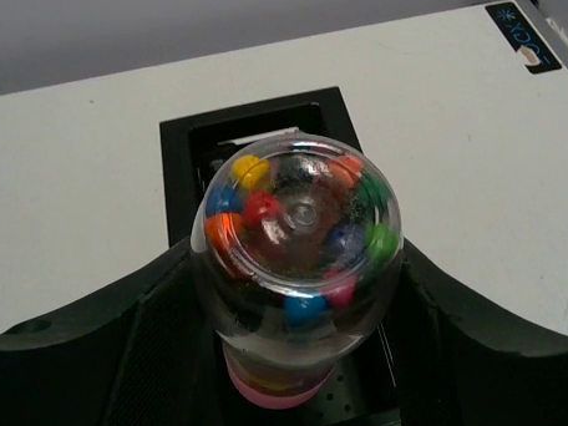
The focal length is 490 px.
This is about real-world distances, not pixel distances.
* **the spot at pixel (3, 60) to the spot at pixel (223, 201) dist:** 496 millimeters
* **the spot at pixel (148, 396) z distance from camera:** 96 millimeters
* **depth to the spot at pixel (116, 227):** 404 millimeters
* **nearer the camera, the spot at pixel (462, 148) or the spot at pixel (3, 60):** the spot at pixel (462, 148)
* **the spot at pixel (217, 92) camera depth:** 472 millimeters
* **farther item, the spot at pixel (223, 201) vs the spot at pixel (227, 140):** the spot at pixel (227, 140)
